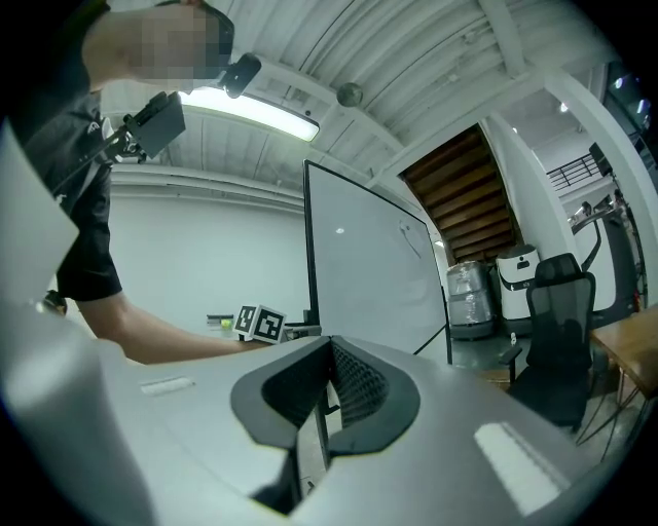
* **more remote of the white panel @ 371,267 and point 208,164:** point 208,164
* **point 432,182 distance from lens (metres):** 1.74
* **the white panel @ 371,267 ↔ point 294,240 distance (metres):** 1.82
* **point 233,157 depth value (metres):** 1.47
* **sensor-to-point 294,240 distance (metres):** 2.25
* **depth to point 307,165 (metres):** 0.55
